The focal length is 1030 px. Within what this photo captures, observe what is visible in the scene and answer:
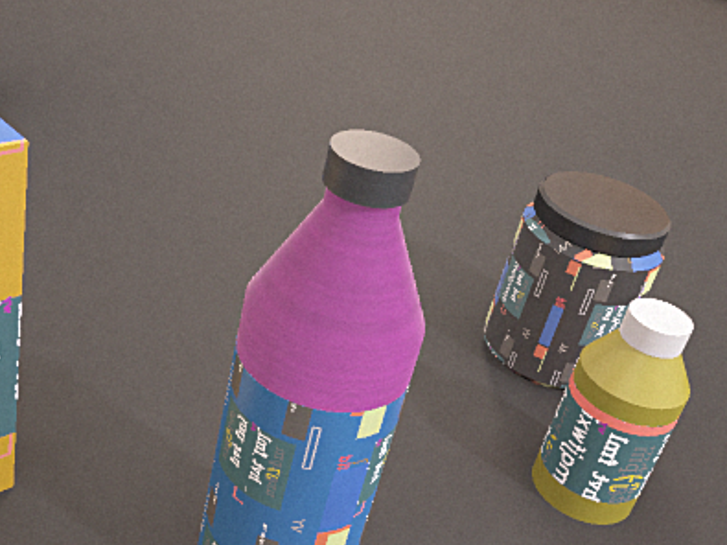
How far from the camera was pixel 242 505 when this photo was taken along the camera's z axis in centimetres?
38.3

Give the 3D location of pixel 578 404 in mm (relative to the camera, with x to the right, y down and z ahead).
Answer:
(103, 64, 502)

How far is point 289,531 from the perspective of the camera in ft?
1.252

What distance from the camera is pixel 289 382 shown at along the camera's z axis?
1.144 ft

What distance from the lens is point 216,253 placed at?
661 millimetres

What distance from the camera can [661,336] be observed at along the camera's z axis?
47.7 cm

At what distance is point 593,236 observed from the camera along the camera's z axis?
562 mm

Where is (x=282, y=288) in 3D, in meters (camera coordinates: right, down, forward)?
(-0.027, 0.005, 0.347)

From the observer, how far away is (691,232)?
33.31 inches

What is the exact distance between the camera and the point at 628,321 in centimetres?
48.8

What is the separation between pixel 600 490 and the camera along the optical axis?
51.0cm
